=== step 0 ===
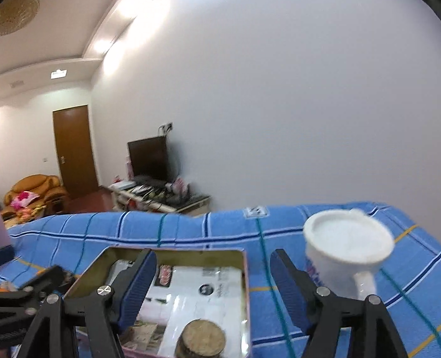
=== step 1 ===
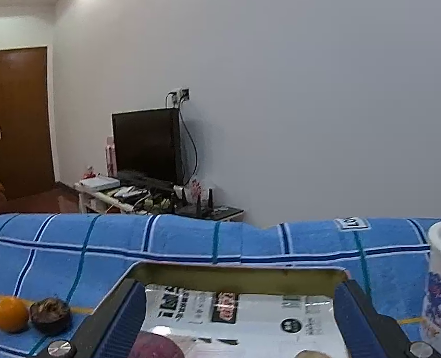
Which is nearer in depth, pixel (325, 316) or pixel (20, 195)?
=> pixel (325, 316)
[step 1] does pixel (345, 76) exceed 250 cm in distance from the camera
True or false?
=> False.
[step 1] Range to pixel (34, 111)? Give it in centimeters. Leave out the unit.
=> 386.2
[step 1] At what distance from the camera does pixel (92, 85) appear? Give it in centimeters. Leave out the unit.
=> 287.4
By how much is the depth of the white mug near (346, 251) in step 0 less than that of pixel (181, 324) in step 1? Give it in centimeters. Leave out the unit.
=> 13.8
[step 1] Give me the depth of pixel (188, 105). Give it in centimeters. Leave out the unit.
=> 187.0
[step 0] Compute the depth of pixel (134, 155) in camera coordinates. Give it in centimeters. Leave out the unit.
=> 207.9
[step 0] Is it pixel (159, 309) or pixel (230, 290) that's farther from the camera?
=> pixel (230, 290)
